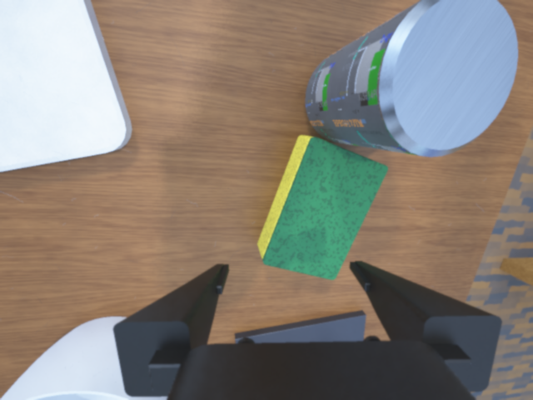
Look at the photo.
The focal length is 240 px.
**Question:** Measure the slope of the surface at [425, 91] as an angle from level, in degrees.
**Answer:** 0°

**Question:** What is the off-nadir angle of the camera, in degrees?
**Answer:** 20°

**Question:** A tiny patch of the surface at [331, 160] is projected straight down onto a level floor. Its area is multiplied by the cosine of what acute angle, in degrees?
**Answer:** 0°

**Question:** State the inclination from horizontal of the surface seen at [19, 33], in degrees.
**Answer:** 0°

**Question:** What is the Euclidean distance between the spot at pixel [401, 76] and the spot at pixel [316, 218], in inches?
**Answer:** 4.8 inches

